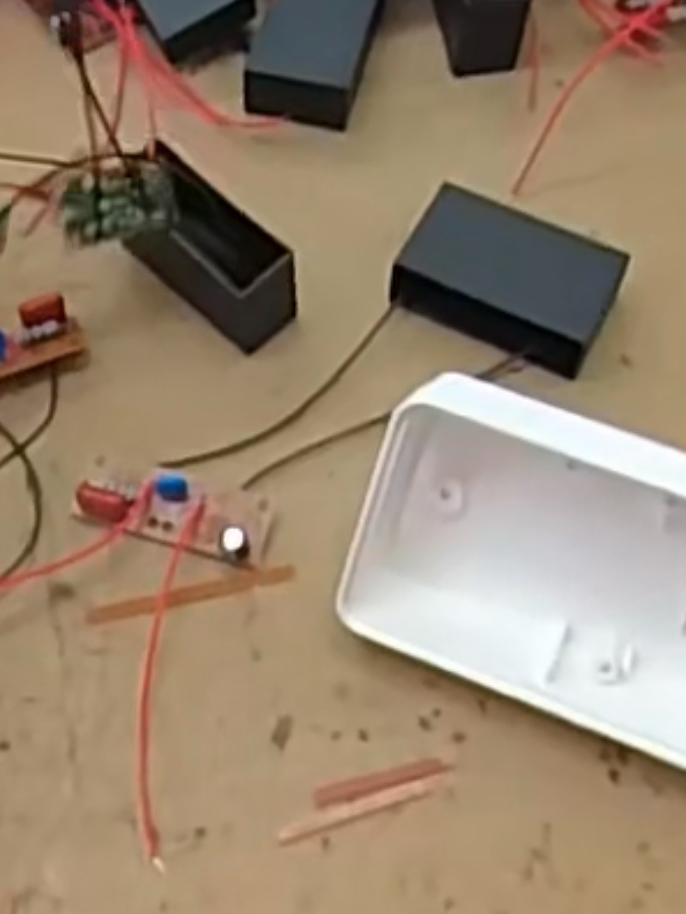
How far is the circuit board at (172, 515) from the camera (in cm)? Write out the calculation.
Edge pixels: (78, 481), (268, 535)
Actual span ≈ 4.5 cm
Span in pixels = √((268 − 78)² + (535 − 481)²) = 198 px
Focal length ≈ 1440 px
Depth = focal length × actual span ÷ span in pixels = 1440 × 4.5 ÷ 198 = 32.7 cm
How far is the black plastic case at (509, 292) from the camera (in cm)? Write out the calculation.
Edge pixels: (410, 233), (607, 319)
Actual span ≈ 5.2 cm
Span in pixels = √((607 − 410)² + (319 − 233)²) = 215 px
Depth = focal length × actual span ÷ span in pixels = 1440 × 5.2 ÷ 215 = 34.8 cm
